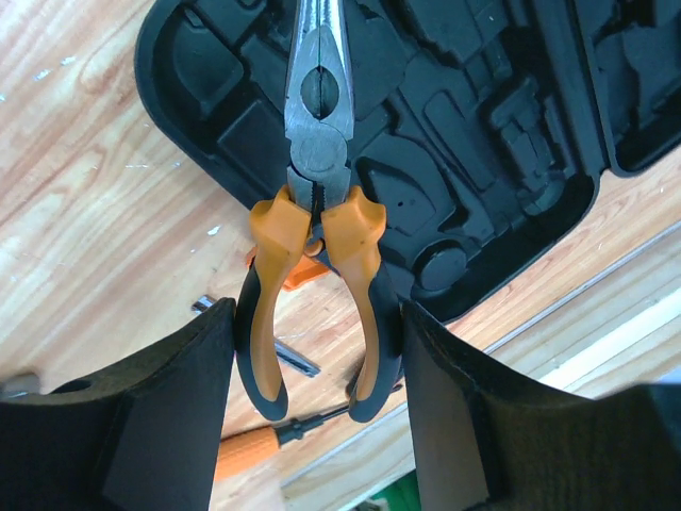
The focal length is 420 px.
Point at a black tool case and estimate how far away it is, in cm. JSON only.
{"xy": [497, 106], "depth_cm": 20.7}
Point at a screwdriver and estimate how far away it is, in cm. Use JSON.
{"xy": [247, 449], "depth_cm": 32.3}
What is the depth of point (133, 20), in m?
0.145
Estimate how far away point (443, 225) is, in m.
0.255
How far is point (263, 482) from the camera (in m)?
0.409
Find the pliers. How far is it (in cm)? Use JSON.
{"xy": [315, 212], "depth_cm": 11.5}
